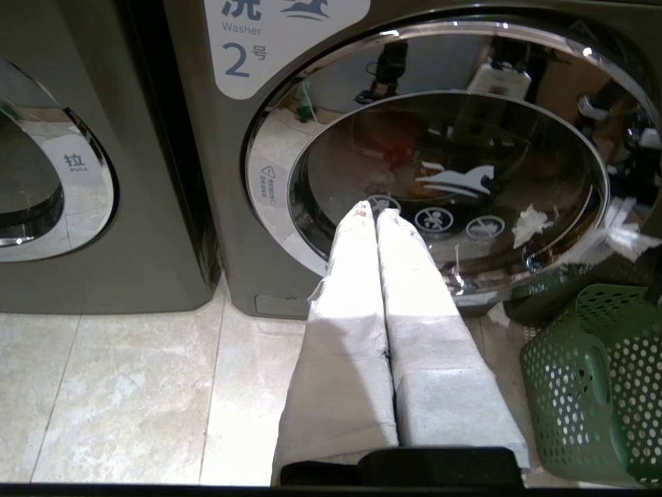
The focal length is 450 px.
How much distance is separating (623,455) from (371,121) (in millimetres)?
996

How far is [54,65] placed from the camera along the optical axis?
0.507 meters

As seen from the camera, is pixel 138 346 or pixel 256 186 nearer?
pixel 256 186

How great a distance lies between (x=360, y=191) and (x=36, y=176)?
0.484 meters

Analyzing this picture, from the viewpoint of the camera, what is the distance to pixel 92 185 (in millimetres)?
681

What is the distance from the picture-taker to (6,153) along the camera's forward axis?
0.626 metres

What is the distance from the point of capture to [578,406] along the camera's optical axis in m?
0.876

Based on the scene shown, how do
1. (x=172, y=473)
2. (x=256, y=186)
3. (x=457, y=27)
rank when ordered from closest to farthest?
(x=457, y=27), (x=256, y=186), (x=172, y=473)

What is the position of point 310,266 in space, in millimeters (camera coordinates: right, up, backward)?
(-43, -34, -880)

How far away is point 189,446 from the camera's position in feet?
3.286

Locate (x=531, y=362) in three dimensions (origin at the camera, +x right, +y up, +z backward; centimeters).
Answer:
(47.6, -27.2, -108.0)

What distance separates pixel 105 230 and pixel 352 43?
0.560 metres

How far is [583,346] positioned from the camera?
2.836 feet

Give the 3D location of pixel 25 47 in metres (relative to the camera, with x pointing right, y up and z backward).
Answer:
(-0.325, 0.214, -0.483)

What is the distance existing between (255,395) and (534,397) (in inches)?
25.90

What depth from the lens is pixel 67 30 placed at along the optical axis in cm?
47.0

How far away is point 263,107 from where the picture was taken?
0.555 meters

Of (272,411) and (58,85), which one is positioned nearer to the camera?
(58,85)

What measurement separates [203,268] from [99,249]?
0.787ft

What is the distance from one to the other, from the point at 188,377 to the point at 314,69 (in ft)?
2.727

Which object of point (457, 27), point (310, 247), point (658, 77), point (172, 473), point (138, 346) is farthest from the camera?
point (138, 346)

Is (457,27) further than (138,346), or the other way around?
(138,346)

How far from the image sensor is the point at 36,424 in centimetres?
100.2
